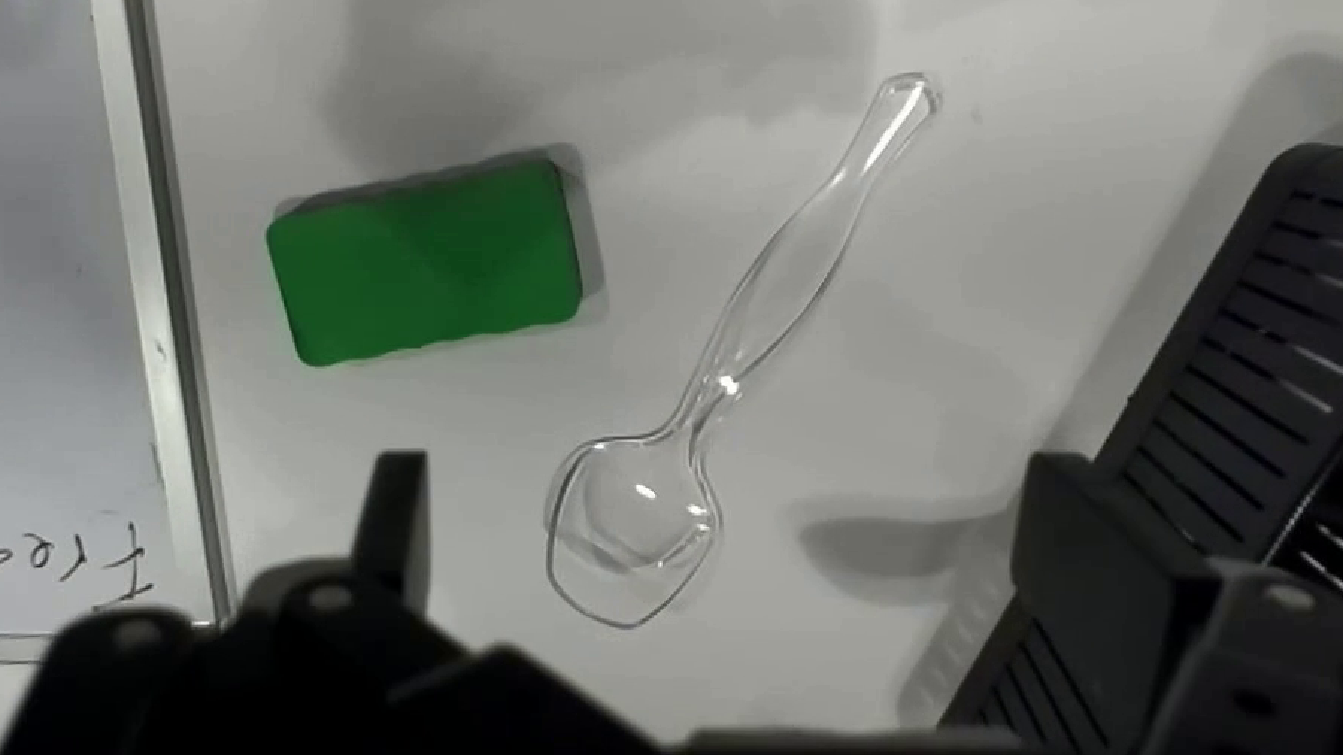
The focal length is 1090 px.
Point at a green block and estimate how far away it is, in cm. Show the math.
Pixel: (427, 264)
Edges: (279, 293), (593, 226)
Apparent size = √((593 - 279)² + (293 - 226)²) = 321 px
Physical size ≈ 11.3 cm
Distance = focal length × physical size / apparent size = 1090 × 11.3 / 321 = 38.4 cm
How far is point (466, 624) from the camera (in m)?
0.43
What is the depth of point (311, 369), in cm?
41.2
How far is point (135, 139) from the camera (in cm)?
39.1
